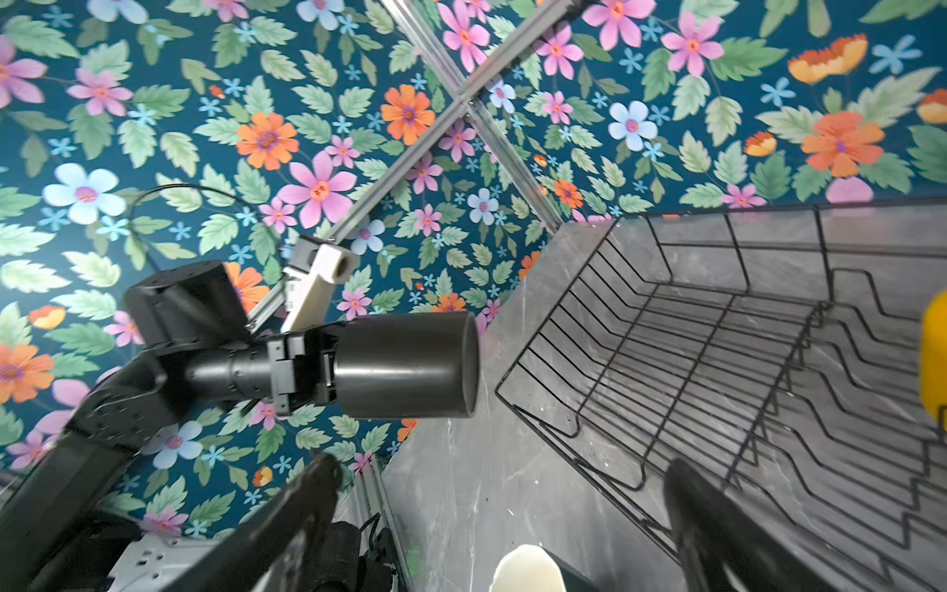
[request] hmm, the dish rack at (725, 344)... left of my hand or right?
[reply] right
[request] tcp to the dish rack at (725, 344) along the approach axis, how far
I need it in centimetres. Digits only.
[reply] 27.5
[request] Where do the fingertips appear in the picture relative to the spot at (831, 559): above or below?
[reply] above
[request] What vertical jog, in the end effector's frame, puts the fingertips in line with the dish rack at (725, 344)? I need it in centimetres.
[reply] down 16.1
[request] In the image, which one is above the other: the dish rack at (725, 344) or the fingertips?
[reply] the dish rack at (725, 344)
